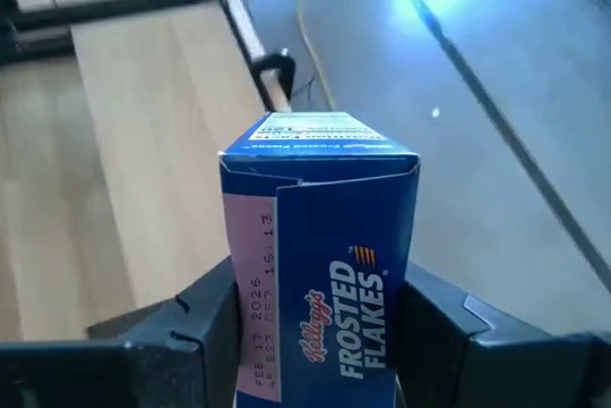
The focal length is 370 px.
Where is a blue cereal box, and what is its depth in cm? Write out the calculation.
Location: (321, 177)
Opposite edges: (233, 261), (406, 259)
Size in the image = √((406 − 233)² + (261 − 259)²) = 173 px
Actual size ≈ 3.8 cm
Depth = focal length × actual size ÷ size in the image = 370 × 3.8 ÷ 173 = 8.1 cm
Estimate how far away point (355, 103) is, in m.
1.602
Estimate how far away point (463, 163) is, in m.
1.535
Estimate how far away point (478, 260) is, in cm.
137.1
